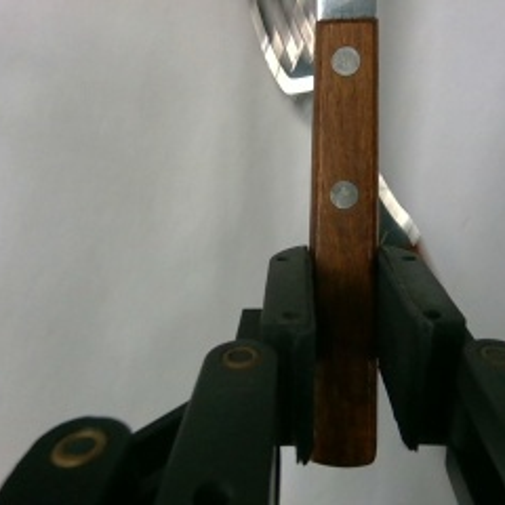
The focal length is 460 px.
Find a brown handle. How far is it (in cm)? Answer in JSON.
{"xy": [344, 137], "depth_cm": 8.6}
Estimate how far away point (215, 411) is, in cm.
5.6
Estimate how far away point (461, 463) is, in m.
0.07
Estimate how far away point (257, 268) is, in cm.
14.3
